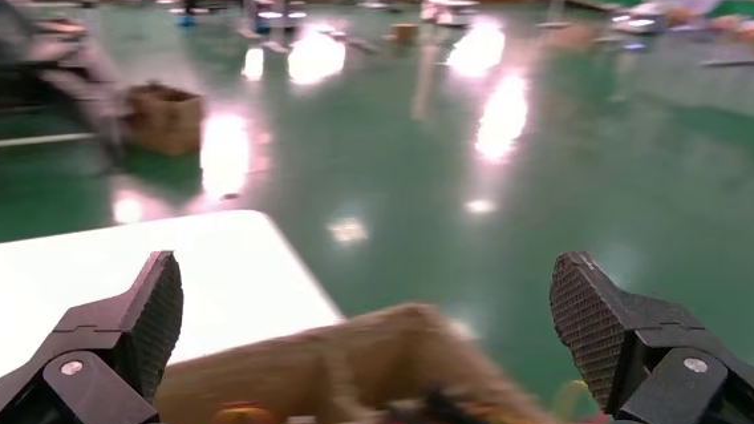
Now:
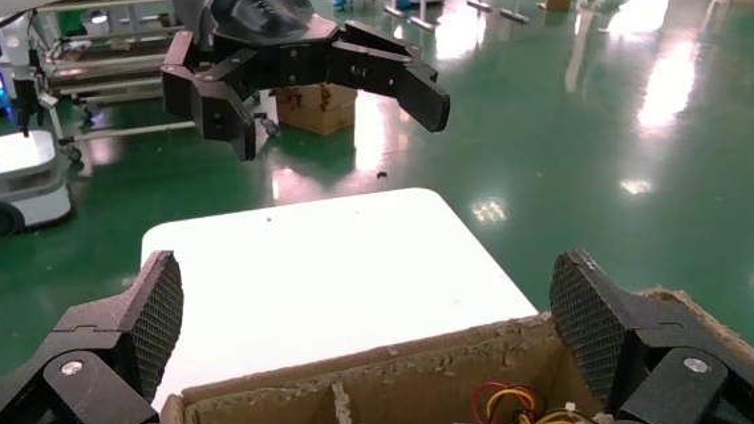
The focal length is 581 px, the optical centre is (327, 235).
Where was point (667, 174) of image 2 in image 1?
[502, 196]
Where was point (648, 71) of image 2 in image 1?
[483, 102]
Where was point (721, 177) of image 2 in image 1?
[539, 199]
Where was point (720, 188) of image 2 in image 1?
[538, 208]
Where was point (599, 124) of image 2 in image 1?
[437, 149]
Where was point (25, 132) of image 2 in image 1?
out of view
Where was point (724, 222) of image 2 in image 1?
[540, 239]
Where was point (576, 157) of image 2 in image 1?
[417, 180]
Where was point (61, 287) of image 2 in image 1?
out of view
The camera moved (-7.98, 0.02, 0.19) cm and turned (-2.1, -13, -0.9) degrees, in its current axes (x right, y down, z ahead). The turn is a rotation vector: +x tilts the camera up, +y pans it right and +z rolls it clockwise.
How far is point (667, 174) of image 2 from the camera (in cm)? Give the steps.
In image 1: (502, 196)
Lens distortion: small
Corrected for the turn = (502, 196) rotated by (2.1, 13, 0.9) degrees = (661, 173)
Disparity in x = 661 - 667 = -6 px, too small to triangulate
Estimated depth ≈ 275.7 cm
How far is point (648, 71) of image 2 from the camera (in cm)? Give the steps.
In image 1: (483, 102)
Lens distortion: small
Corrected for the turn = (483, 102) rotated by (2.1, 13, 0.9) degrees = (641, 69)
Disparity in x = 641 - 648 = -7 px, too small to triangulate
Estimated depth ≈ 402.5 cm
